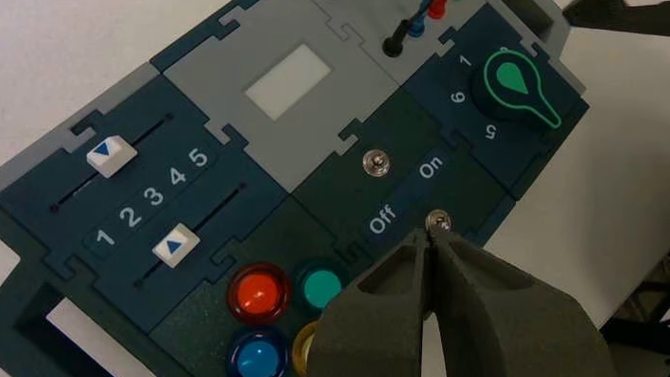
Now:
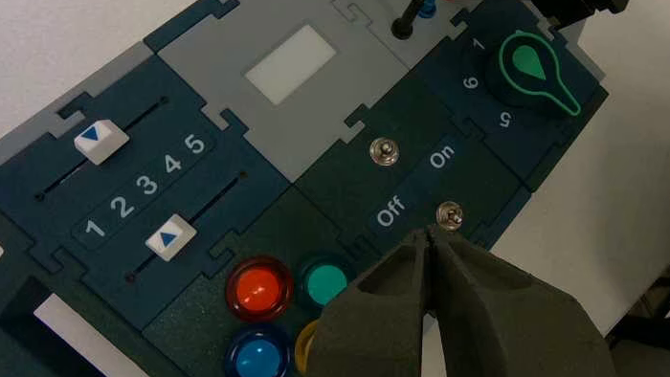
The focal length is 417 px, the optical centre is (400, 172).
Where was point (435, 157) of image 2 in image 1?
[424, 168]
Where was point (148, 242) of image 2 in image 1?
[155, 250]
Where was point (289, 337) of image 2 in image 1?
[287, 338]
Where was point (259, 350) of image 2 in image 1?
[259, 351]
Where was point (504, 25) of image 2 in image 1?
[490, 42]
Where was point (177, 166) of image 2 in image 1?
[182, 179]
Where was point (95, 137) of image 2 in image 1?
[106, 152]
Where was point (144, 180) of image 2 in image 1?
[150, 191]
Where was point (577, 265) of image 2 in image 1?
[564, 269]
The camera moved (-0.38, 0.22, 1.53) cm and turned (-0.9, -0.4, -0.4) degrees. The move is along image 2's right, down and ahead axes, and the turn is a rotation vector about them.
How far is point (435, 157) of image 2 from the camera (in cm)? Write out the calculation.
Match in image 1: (424, 168)
Lens distortion: small
Without the rotation = (424, 168) rotated by (0.9, 0.4, 0.4) degrees = (427, 162)
Shift in x = 427 - 435 = -8 px, too small to triangulate
Estimated depth ~ 25.0 cm
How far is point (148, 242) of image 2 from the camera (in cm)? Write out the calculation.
Match in image 1: (155, 250)
Lens distortion: small
Without the rotation = (155, 250) rotated by (0.9, 0.4, 0.4) degrees = (159, 241)
Shift in x = 159 - 148 = 11 px
Pixels from centre = 159 - 400 = -241 px
Depth = (focal length * move right - pixels from centre * move ahead) / shift = (417 * (-0.38) - (-241) * 1.53) / 11 = (-158.46 - (-368.73)) / 11 = 210.27 / 11 = 19.1 cm
